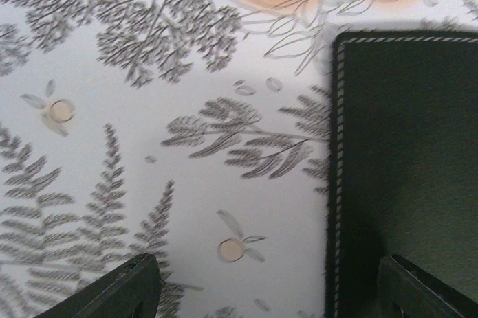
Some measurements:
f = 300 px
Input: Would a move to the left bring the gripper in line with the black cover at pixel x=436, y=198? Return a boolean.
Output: False
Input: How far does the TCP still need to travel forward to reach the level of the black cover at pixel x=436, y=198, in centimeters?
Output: That'd be 1.4 centimeters.
